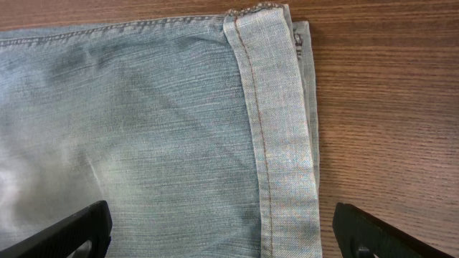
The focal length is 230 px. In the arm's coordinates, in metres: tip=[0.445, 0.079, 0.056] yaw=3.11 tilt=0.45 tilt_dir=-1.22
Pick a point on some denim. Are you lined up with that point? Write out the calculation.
Denim: pixel (158, 108)
Going straight down, the gripper lands at: (244, 178)
Error right in the picture ≈ -0.064 m
Error up in the picture ≈ 0.048 m
Picture right, in the arm's axes = (cos(yaw), sin(yaw)) = (cos(3.11), sin(3.11)) = (-1.000, 0.032)
Picture up, in the arm's axes = (-sin(yaw), cos(yaw)) = (-0.032, -1.000)
Move = error right × picture right + error up × picture up = -0.064 × (-1.000, 0.032) + 0.048 × (-0.032, -1.000) = (0.062, -0.050) m
Goal = tip + move = (0.445, 0.079) + (0.062, -0.050) = (0.507, 0.029) m
Length of the move = √(0.062² + (-0.050)²) = 0.080 m
Lined up (within 0.02 m)? 0.080 ≥ 0.02, so no
